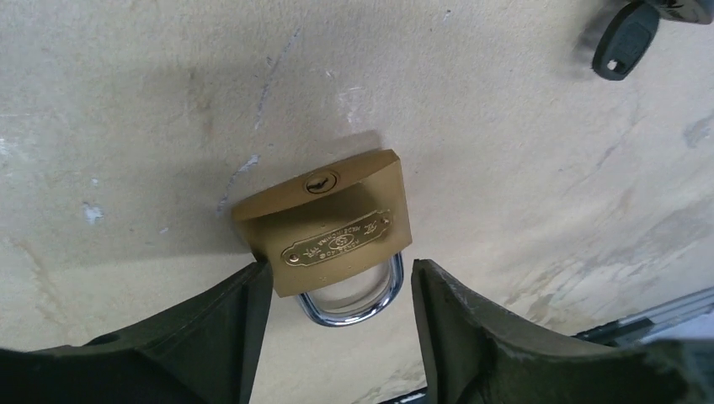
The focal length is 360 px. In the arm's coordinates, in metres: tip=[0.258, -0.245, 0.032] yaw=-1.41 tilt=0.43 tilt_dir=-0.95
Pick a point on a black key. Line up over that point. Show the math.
Black key: pixel (627, 46)
Where the gripper would land: (340, 261)
Offset right in the image ~ 0.123 m
Offset up in the image ~ 0.074 m
Image right, in the arm's axes = (cos(yaw), sin(yaw)) = (cos(-1.41), sin(-1.41)) = (0.160, -0.987)
Image up, in the arm's axes = (-sin(yaw), cos(yaw)) = (0.987, 0.160)
Move = offset right * image right + offset up * image up = 0.123 * (0.160, -0.987) + 0.074 * (0.987, 0.160) = (0.093, -0.110) m
Target = tip + move = (0.258, -0.245) + (0.093, -0.110) = (0.351, -0.355) m
Length of the move = sqrt(0.093**2 + (-0.110)**2) = 0.144 m
Lined up before moving (within 0.02 m)? 0.144 >= 0.02, so no
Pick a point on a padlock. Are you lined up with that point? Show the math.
Padlock: pixel (327, 227)
Where the gripper would land: (340, 261)
Offset right in the image ~ -0.004 m
Offset up in the image ~ 0.018 m
Image right, in the arm's axes = (cos(yaw), sin(yaw)) = (cos(-1.41), sin(-1.41)) = (0.160, -0.987)
Image up, in the arm's axes = (-sin(yaw), cos(yaw)) = (0.987, 0.160)
Move = offset right * image right + offset up * image up = -0.004 * (0.160, -0.987) + 0.018 * (0.987, 0.160) = (0.017, 0.007) m
Target = tip + move = (0.258, -0.245) + (0.017, 0.007) = (0.275, -0.238) m
Length of the move = sqrt(0.017**2 + 0.007**2) = 0.018 m
Lined up (within 0.02 m)? 0.018 < 0.02, so yes
